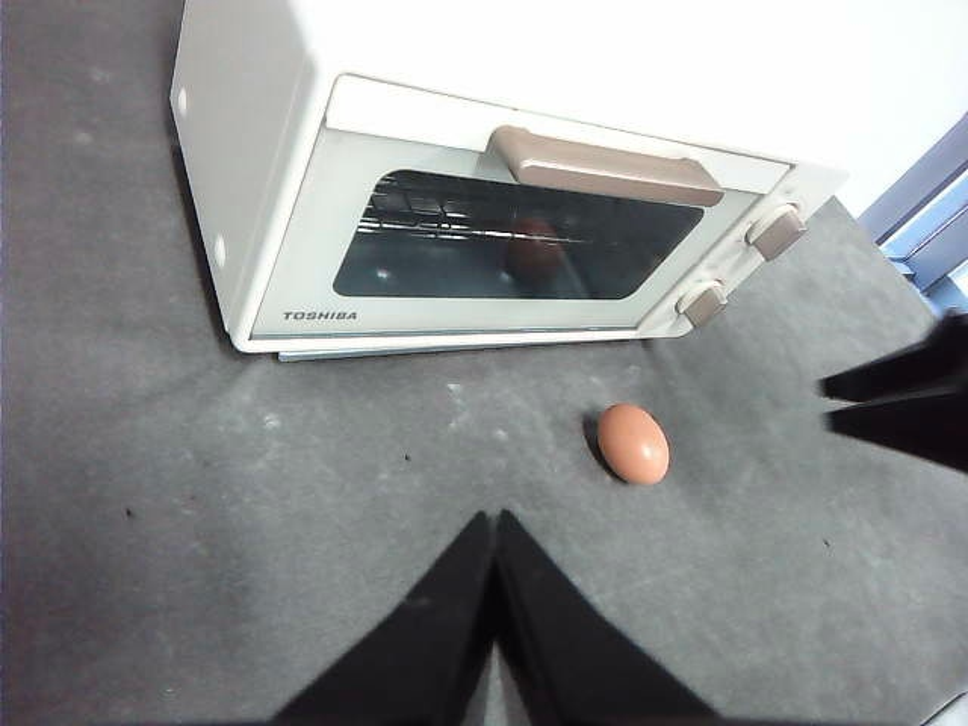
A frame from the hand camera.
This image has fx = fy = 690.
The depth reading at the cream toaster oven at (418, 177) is 31.1 cm.
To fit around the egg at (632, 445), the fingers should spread 4.5 cm.
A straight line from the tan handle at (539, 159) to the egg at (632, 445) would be 23.3 cm long.
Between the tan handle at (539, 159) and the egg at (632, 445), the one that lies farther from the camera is the egg.
